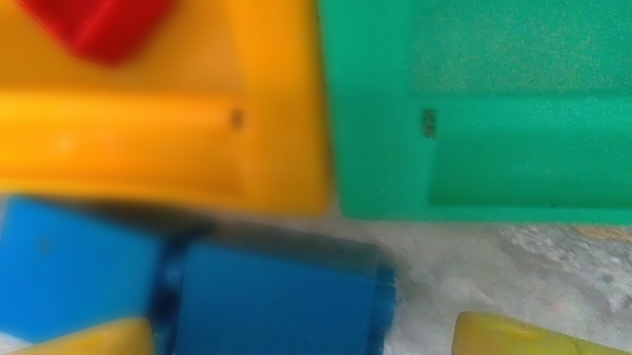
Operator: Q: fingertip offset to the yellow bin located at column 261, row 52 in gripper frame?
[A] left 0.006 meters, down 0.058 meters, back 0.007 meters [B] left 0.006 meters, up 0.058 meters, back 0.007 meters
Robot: B
